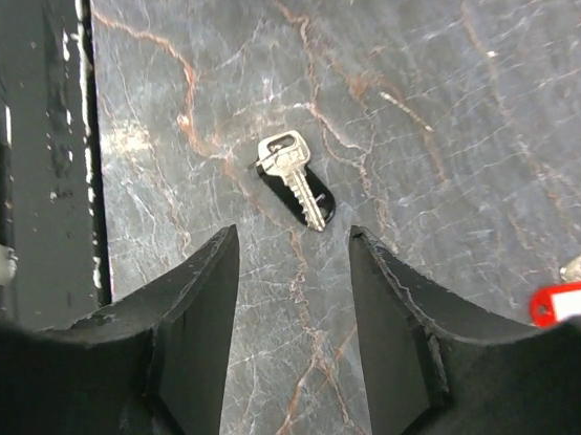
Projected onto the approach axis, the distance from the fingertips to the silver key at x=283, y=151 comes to 79 mm.
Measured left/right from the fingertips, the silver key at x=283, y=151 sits 6 mm to the left.
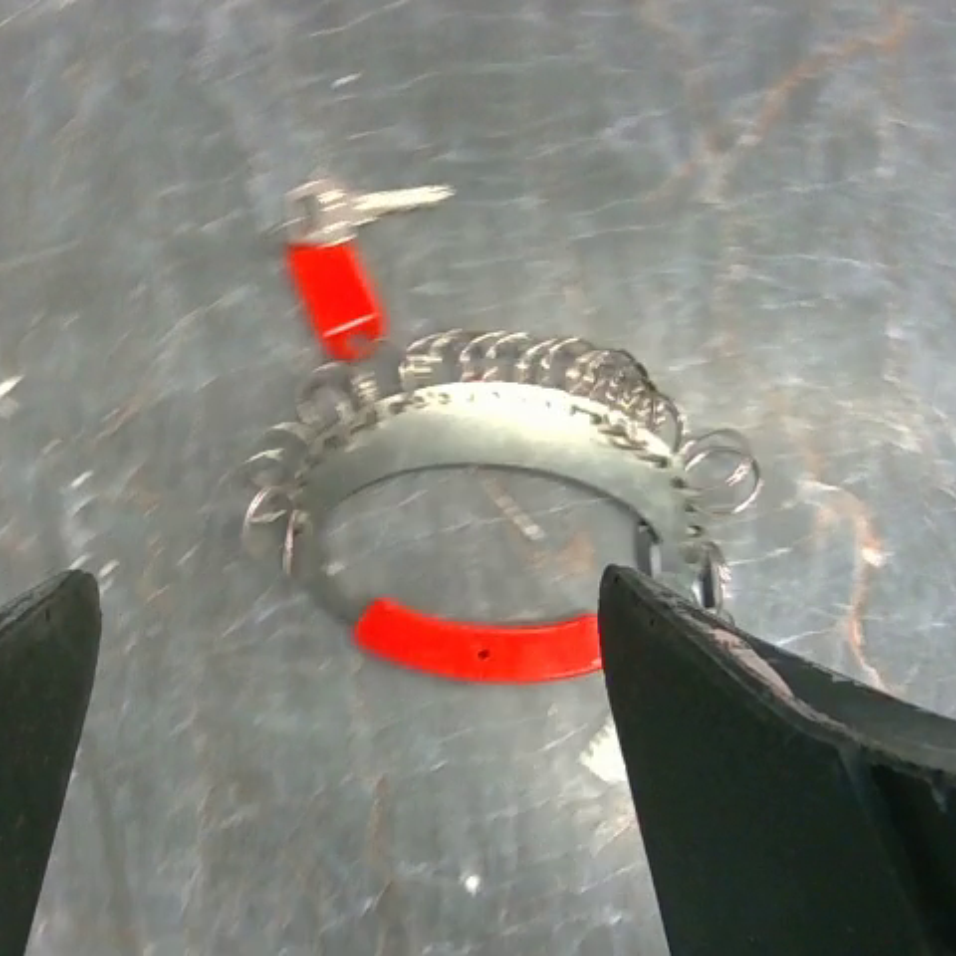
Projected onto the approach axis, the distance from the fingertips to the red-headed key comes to 176 mm.
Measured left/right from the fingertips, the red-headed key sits 4 mm to the left.
